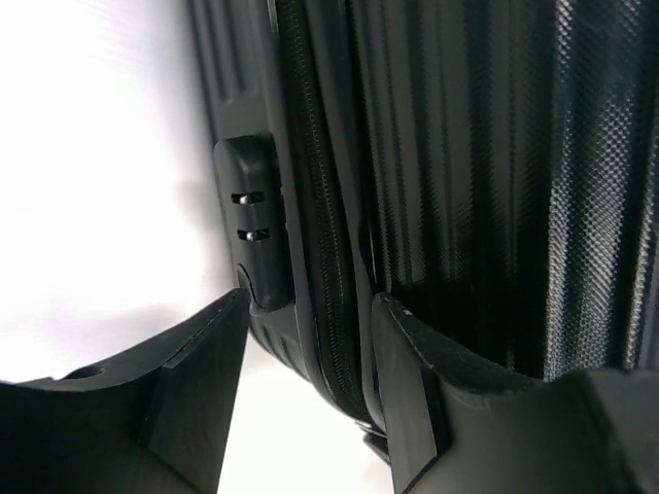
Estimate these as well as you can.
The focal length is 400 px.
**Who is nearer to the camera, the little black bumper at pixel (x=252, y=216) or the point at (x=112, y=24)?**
The little black bumper at pixel (x=252, y=216)

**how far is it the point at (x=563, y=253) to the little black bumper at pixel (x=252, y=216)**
0.106 metres

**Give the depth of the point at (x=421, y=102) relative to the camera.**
0.112 metres

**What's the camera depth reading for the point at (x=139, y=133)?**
0.210 metres

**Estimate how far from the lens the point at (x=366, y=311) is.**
0.151 metres

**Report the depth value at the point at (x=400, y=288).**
0.140 metres

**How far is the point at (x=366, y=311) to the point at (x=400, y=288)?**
0.018 metres

